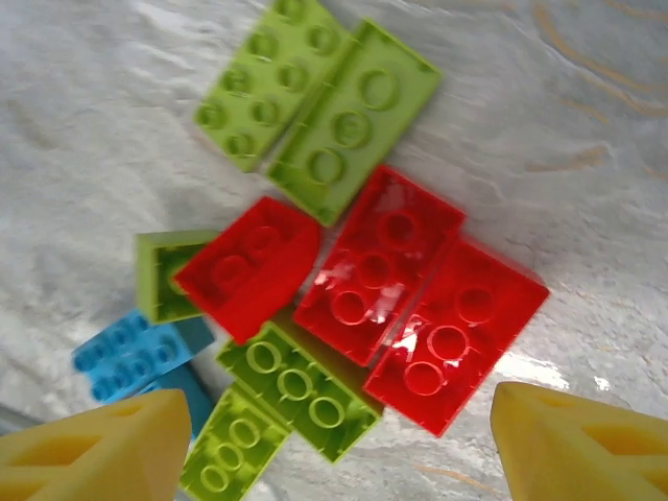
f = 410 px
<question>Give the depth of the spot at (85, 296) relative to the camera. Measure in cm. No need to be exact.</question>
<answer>About 21 cm from the camera.</answer>
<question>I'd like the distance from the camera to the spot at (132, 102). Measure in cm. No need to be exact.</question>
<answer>Roughly 18 cm from the viewpoint.</answer>
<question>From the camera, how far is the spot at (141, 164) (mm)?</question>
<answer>Looks like 182 mm.</answer>
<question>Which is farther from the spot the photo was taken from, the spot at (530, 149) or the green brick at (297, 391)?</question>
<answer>The green brick at (297, 391).</answer>
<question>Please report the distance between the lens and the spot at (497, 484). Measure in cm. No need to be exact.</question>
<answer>The camera is 16 cm from the spot at (497, 484).</answer>
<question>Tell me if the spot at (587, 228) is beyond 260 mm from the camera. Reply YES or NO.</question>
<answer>NO</answer>
